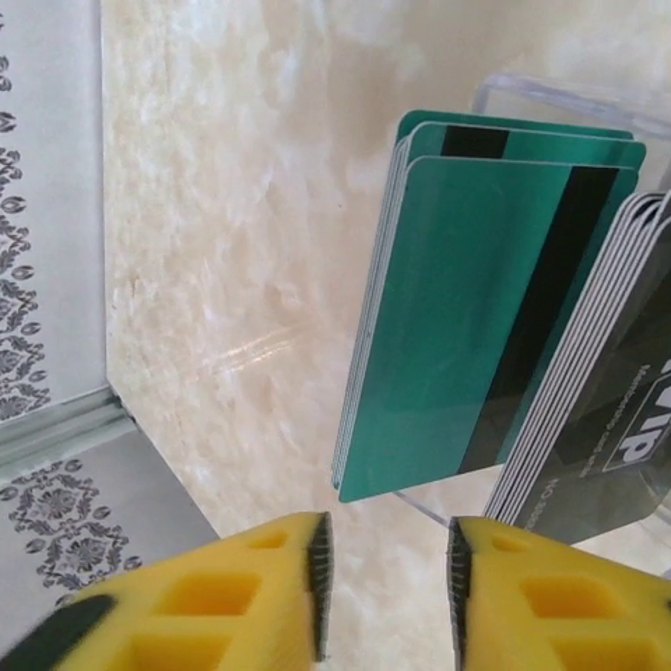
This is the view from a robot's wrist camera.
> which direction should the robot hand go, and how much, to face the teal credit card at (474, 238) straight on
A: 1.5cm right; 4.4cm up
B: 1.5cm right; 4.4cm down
A: 1.5cm right; 4.4cm up
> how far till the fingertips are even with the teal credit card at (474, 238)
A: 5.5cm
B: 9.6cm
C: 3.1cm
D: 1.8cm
C: 3.1cm
